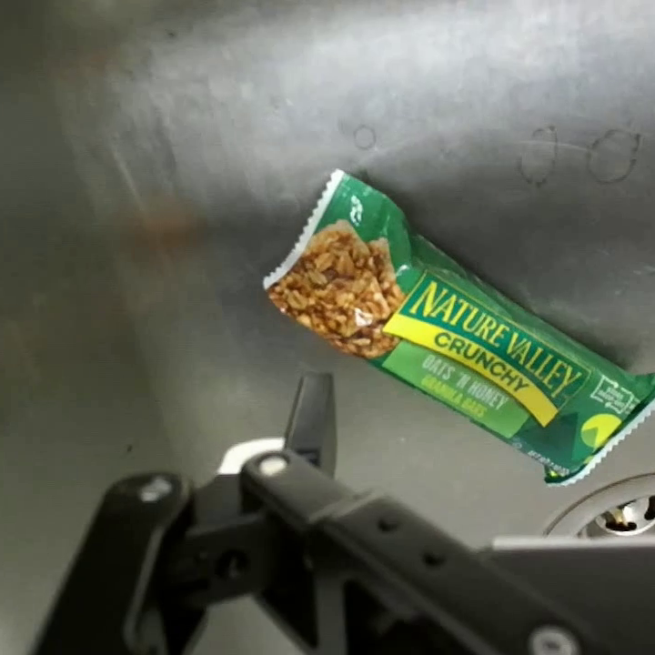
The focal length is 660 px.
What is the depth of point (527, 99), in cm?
20.2
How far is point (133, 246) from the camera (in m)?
0.22
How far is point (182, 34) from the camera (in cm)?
19.3
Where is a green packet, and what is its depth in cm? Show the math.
Position in the image: (367, 285)
Edges: (302, 233), (619, 439)
Apparent size = sqrt((619 - 302)^2 + (439 - 233)^2) = 378 px
Actual size ≈ 12.8 cm
Distance from the camera = focal length * actual size / apparent size = 660 * 12.8 / 378 = 22.3 cm
